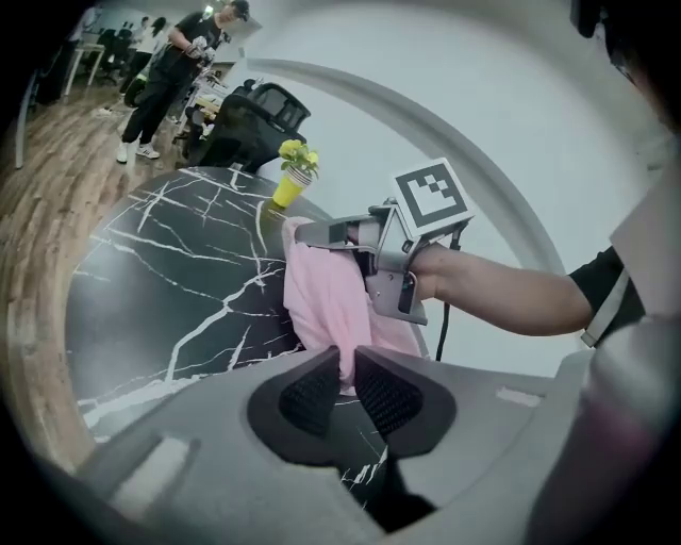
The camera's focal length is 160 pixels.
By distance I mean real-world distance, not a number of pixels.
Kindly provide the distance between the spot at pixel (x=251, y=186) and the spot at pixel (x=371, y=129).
approx. 997 mm

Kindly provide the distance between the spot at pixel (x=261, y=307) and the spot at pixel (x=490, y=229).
approx. 1084 mm

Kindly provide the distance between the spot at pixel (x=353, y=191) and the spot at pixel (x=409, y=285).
approx. 985 mm

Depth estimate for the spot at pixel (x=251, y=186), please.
approx. 357 mm

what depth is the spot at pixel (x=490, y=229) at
approx. 698 mm

